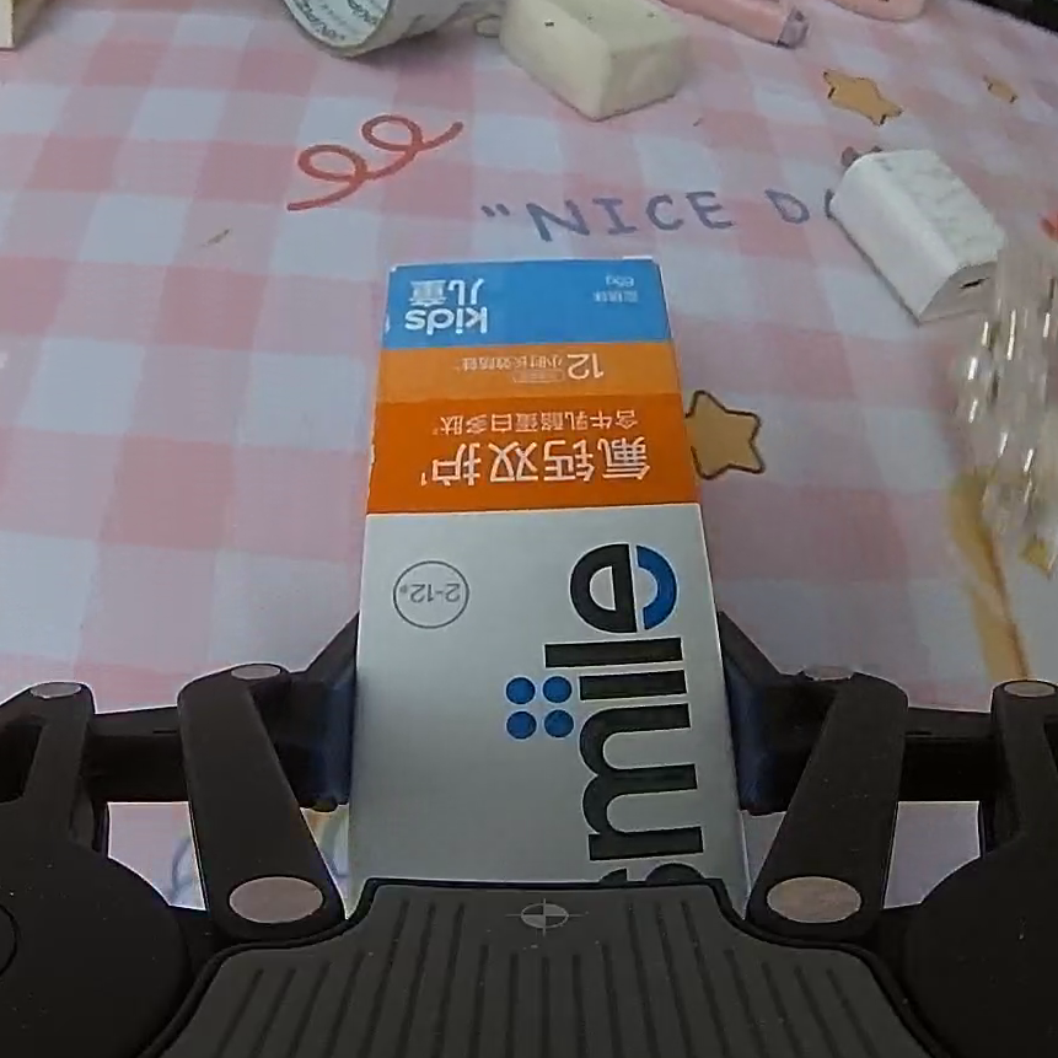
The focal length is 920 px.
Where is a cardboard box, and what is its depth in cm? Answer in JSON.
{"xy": [542, 729], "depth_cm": 11.3}
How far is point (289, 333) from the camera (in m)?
0.214
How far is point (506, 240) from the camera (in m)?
0.248
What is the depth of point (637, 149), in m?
0.288
